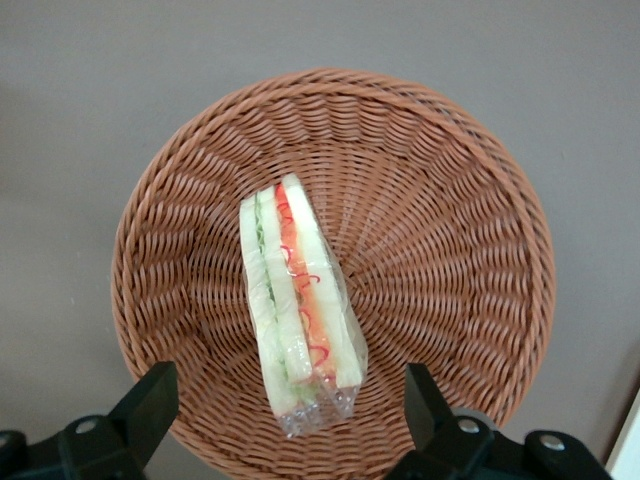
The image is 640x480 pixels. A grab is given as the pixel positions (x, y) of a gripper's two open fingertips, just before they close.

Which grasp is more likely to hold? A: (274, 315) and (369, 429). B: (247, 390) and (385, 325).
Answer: B

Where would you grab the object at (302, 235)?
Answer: [[256, 366], [357, 312]]

